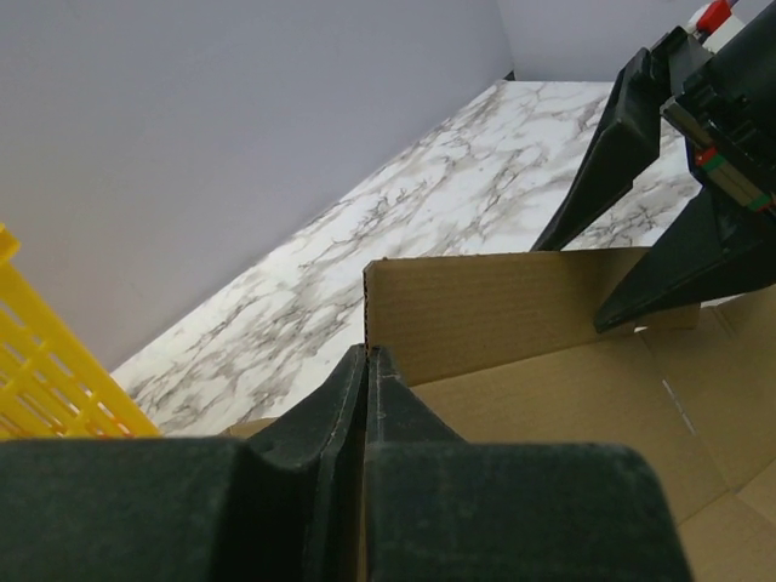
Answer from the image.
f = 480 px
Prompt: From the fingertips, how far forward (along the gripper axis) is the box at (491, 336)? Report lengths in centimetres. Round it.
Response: Around 3cm to go.

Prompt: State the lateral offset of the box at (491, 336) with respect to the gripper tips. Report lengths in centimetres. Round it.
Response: 5cm to the right to line up with the box at (491, 336).

